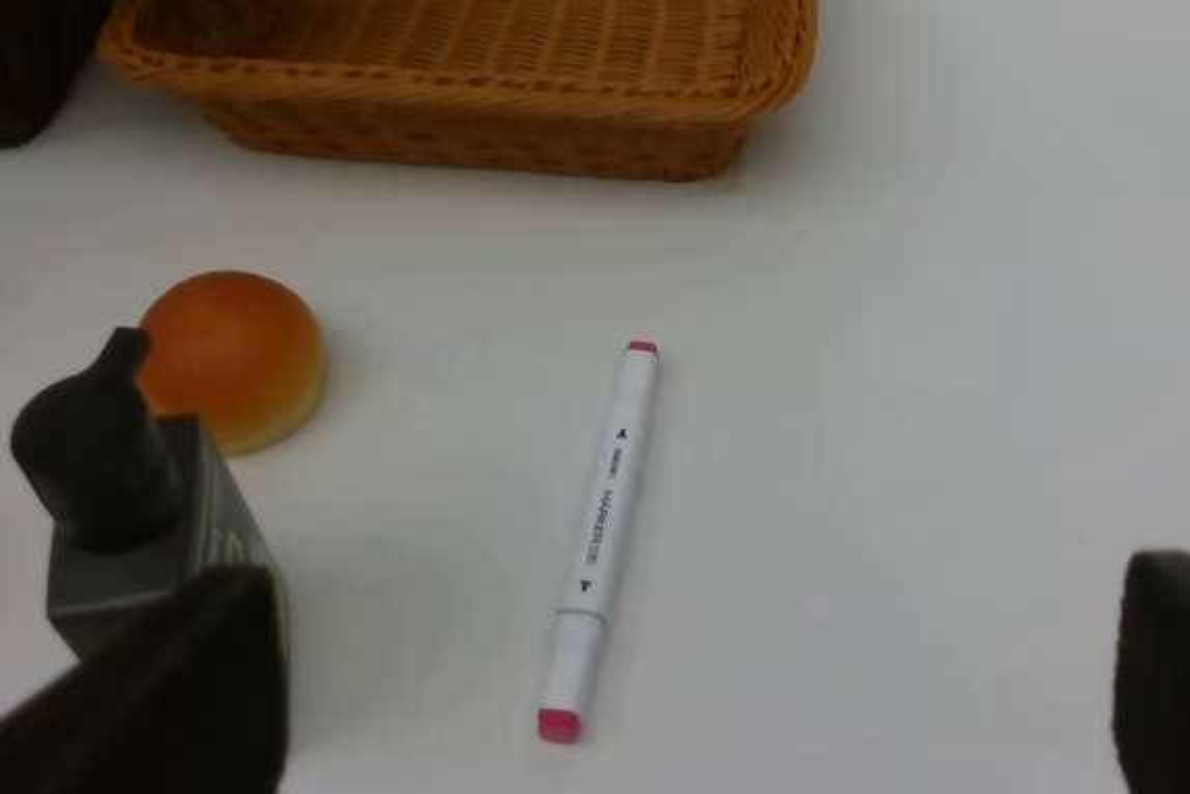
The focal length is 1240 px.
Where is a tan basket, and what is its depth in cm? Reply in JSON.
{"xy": [591, 15], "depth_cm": 64.0}
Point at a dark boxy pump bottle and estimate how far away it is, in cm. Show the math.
Location: (139, 494)
Edges: (50, 564), (231, 475)
Size in the image = √((231 − 50)² + (564 − 475)²) = 202 px
Real size ≈ 5.3 cm
Distance = focal length × real size / size in the image = 1240 × 5.3 / 202 = 32.5 cm
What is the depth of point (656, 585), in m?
0.42
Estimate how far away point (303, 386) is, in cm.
45.6
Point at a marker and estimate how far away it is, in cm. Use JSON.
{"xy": [587, 602], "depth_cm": 40.2}
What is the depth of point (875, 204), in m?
0.54
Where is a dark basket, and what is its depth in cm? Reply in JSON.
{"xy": [52, 5], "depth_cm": 56.7}
